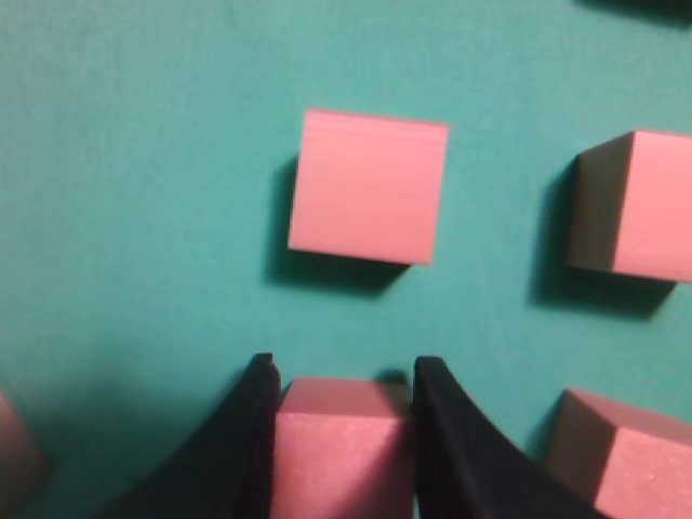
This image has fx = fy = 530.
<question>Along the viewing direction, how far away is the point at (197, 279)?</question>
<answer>It's roughly 14.2 cm from the lens.</answer>
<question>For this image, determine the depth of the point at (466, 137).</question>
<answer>Its depth is about 14.0 cm.</answer>
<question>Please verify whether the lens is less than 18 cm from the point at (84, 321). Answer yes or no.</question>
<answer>yes</answer>
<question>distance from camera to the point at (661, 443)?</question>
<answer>About 11.0 cm.</answer>
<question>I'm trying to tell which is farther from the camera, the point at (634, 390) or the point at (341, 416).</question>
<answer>The point at (634, 390) is farther.</answer>
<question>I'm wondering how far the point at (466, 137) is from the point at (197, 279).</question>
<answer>Best guess: 8.1 cm.</answer>
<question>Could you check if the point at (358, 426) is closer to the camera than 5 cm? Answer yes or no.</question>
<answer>no</answer>
